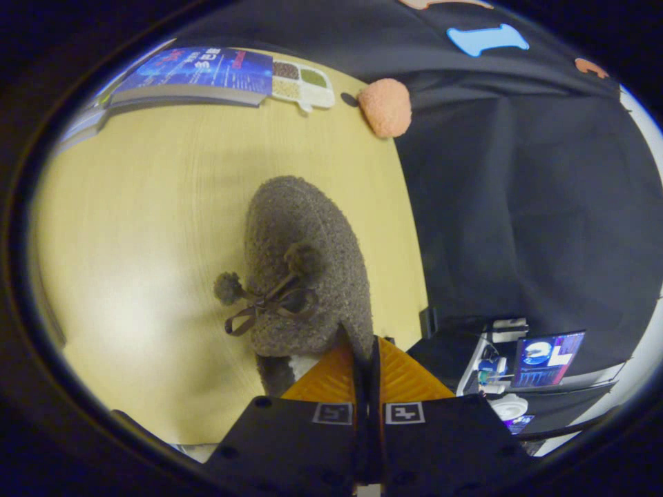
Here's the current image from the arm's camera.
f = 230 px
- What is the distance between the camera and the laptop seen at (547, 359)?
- 17.6 inches
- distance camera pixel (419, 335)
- 17.0 inches
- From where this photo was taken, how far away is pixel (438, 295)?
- 38.2 inches
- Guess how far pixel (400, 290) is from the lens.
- 16.6 inches
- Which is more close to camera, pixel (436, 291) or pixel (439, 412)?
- pixel (439, 412)
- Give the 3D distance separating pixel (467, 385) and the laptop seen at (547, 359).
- 14.0 inches
